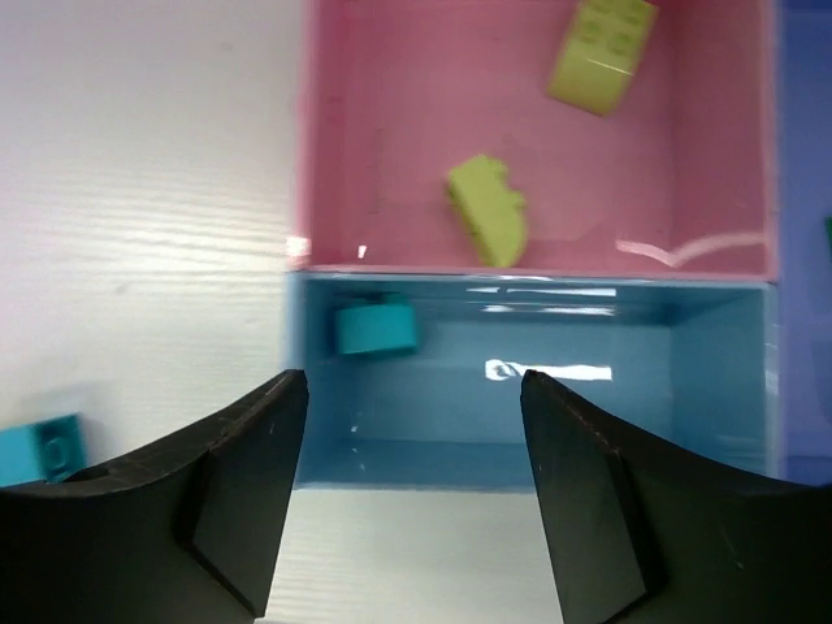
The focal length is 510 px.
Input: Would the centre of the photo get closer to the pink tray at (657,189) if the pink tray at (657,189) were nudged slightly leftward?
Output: Yes
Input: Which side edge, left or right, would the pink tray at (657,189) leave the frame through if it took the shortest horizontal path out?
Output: Right
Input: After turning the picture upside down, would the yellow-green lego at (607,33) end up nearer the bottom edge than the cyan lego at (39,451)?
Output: Yes
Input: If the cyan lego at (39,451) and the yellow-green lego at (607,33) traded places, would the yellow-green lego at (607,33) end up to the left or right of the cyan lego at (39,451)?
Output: Left
